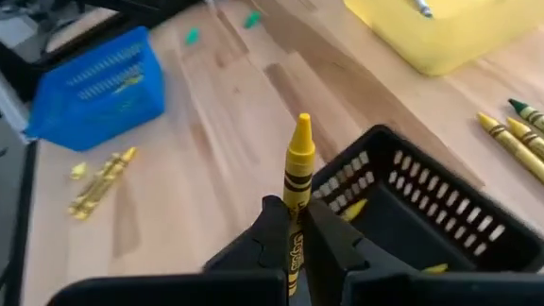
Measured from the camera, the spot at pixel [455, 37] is 243 millimeters away.
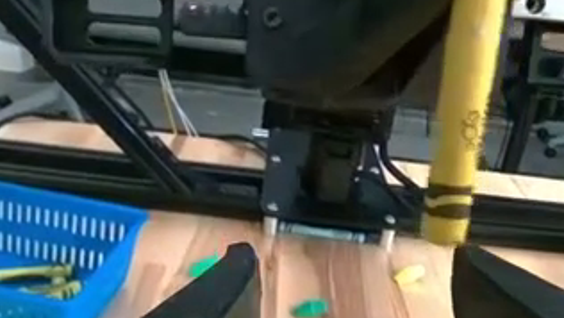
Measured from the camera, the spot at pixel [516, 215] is 572 millimeters away.
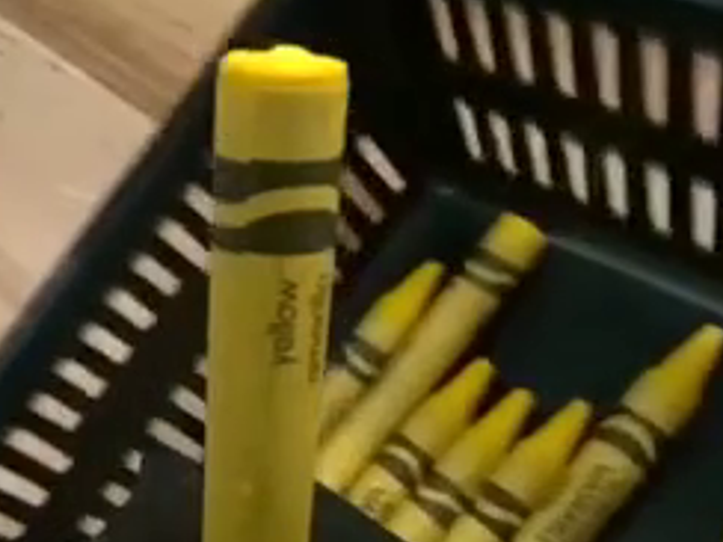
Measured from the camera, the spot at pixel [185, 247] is 154 millimeters away.
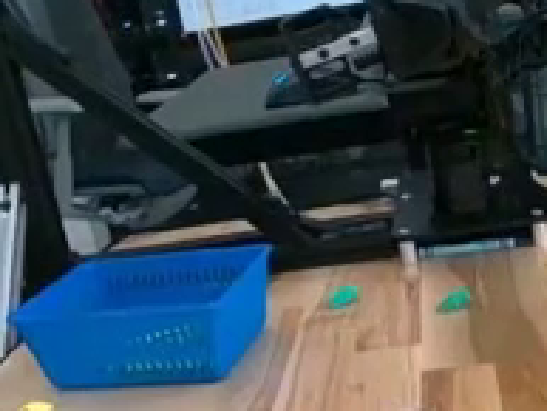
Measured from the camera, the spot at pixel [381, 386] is 533 millimeters away.
